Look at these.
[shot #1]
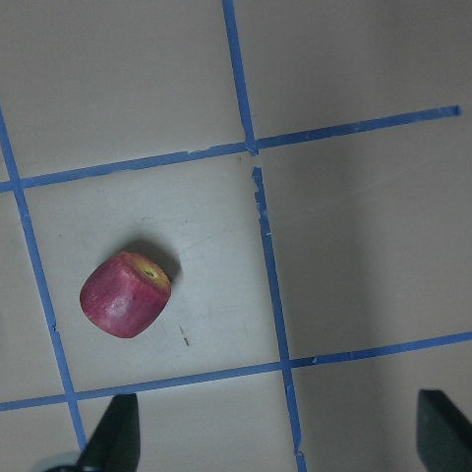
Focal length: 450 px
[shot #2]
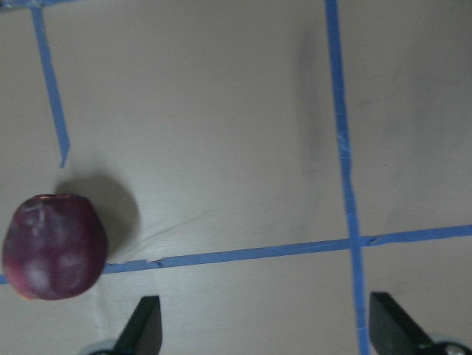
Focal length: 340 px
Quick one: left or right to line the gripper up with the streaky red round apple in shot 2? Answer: left
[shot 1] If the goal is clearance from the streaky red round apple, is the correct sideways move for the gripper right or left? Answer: right
